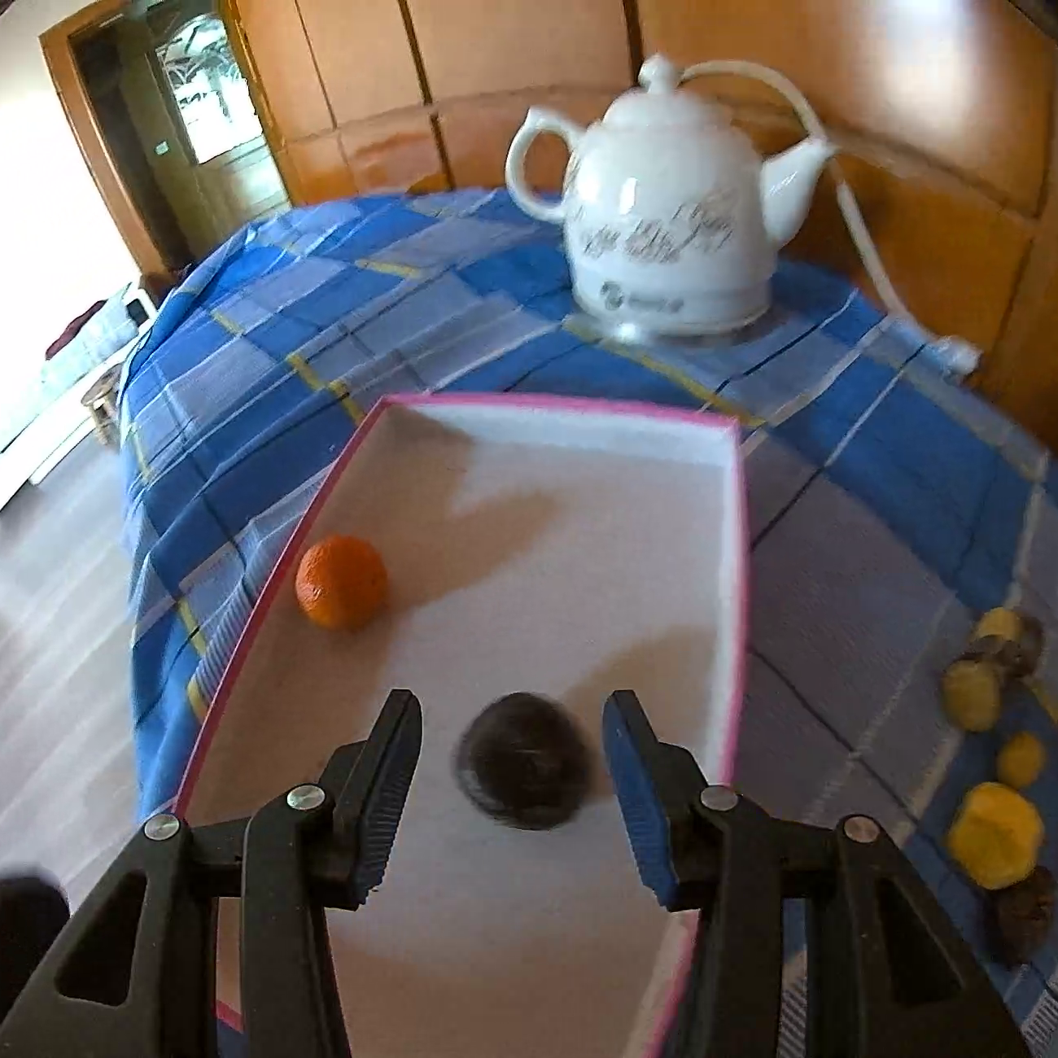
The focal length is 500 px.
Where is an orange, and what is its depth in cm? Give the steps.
Position in the image: (341, 583)
Endpoints: (341, 535), (341, 631)
Apparent span = 631 - 535 = 96 px
Physical span ≈ 4.0 cm
Distance from the camera = focal length * physical span / apparent span = 500 * 4.0 / 96 = 20.8 cm
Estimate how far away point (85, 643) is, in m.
1.081
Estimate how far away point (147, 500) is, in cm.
29.4
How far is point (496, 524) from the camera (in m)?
0.234
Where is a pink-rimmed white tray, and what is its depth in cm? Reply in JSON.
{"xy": [738, 522], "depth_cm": 18.2}
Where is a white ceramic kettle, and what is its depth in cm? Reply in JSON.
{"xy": [673, 220], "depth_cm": 22.6}
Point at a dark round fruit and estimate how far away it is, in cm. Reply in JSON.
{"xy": [524, 762], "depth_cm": 14.9}
